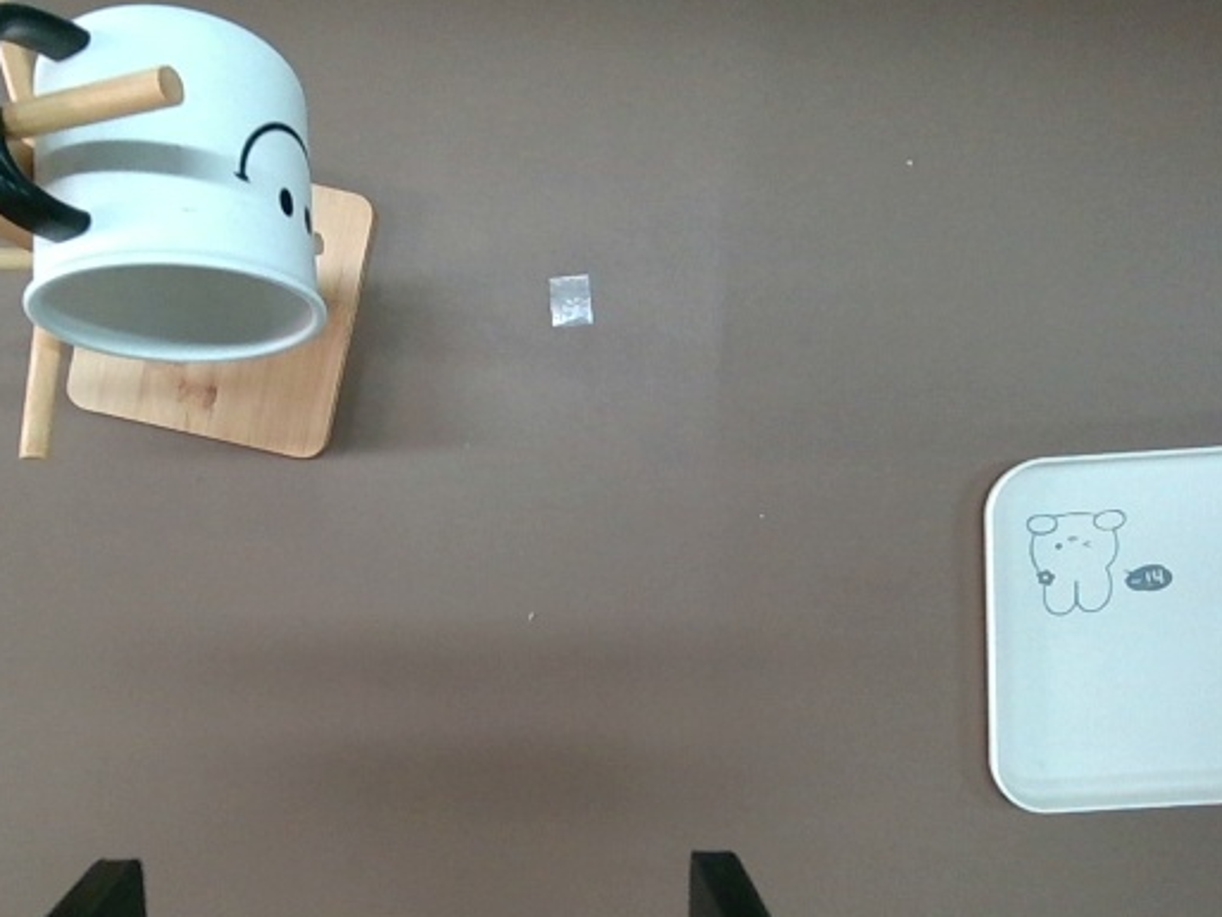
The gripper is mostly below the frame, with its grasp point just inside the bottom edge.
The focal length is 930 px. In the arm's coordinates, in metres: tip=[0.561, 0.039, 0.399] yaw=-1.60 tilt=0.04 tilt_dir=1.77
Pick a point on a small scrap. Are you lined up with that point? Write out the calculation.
Small scrap: at (572, 301)
Spot straight below the gripper: (488, 564)
Gap right in the image ≈ 0.053 m
Gap up in the image ≈ 0.159 m
Image right, in the arm's axes = (cos(yaw), sin(yaw)) = (cos(-1.60), sin(-1.60)) = (-0.029, -1.000)
Image up, in the arm's axes = (-sin(yaw), cos(yaw)) = (1.000, -0.029)
Move = gap right × image right + gap up × image up = 0.053 × (-0.029, -1.000) + 0.159 × (1.000, -0.029) = (0.157, -0.058) m
Goal = tip + move = (0.561, 0.039) + (0.157, -0.058) = (0.718, -0.019) m
Length of the move = √(0.157² + (-0.058)²) = 0.167 m
Lined up (within 0.02 m)? 0.167 ≥ 0.02, so no
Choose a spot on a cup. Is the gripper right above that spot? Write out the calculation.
Cup: at (177, 208)
Spot straight below the gripper: (488, 564)
Gap right in the image ≈ -0.080 m
Gap up in the image ≈ 0.147 m
Image right, in the arm's axes = (cos(yaw), sin(yaw)) = (cos(-1.60), sin(-1.60)) = (-0.029, -1.000)
Image up, in the arm's axes = (-sin(yaw), cos(yaw)) = (1.000, -0.029)
Move = gap right × image right + gap up × image up = -0.080 × (-0.029, -1.000) + 0.147 × (1.000, -0.029) = (0.149, 0.076) m
Goal = tip + move = (0.561, 0.039) + (0.149, 0.076) = (0.710, 0.115) m
Length of the move = √(0.149² + 0.076²) = 0.167 m
Lined up (within 0.02 m)? 0.167 ≥ 0.02, so no
